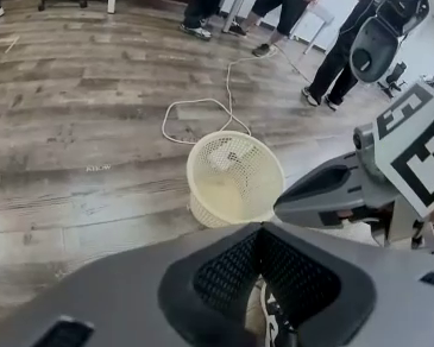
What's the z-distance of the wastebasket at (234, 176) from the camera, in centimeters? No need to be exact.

70 centimeters or so.

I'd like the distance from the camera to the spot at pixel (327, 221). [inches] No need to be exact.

Somewhere near 6 inches.

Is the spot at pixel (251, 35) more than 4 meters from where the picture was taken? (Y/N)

N

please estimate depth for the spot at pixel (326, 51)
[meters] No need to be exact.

About 2.66 meters.

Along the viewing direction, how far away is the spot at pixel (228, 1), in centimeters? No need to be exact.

Close to 155 centimeters.

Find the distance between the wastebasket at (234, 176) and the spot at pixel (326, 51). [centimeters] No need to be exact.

Around 386 centimeters, point to point.

